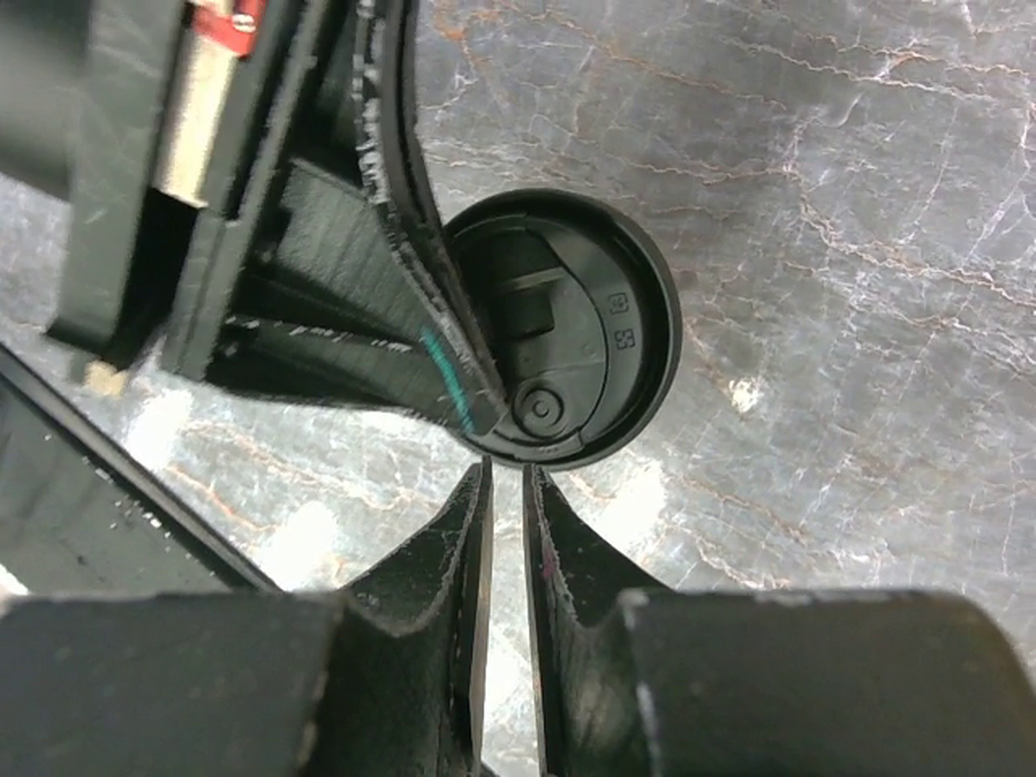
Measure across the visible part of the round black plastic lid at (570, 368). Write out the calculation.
Physical size ≈ 8.2 cm
Edges: (556, 191), (579, 465)
Apparent size = sqrt((579 - 556)^2 + (465 - 191)^2) = 275 px
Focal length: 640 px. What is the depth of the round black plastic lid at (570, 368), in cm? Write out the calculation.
Depth = focal length * physical size / apparent size = 640 * 8.2 / 275 = 19.1 cm
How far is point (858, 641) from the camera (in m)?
0.032
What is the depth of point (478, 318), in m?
0.189
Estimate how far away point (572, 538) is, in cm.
10.4
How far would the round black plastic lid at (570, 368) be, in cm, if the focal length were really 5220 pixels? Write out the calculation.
Depth = focal length * physical size / apparent size = 5220 * 8.2 / 275 = 155.7 cm
